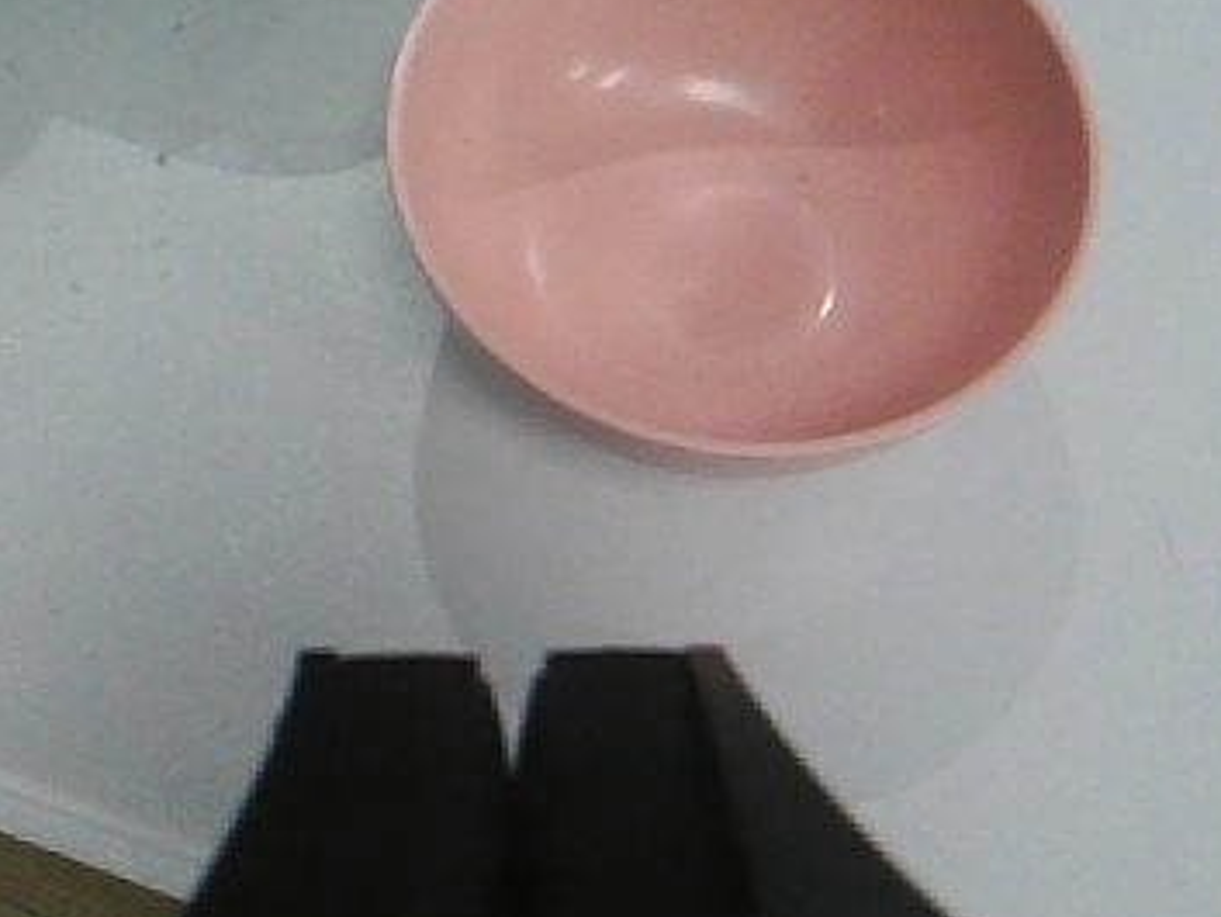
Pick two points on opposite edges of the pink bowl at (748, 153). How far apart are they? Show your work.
Real span: about 13.5 cm
Edges: (392, 155), (1094, 155)
Span in pixels = 1094 - 392 = 702 px
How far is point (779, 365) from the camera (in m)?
0.35
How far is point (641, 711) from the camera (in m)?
0.10
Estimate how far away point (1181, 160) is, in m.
0.39
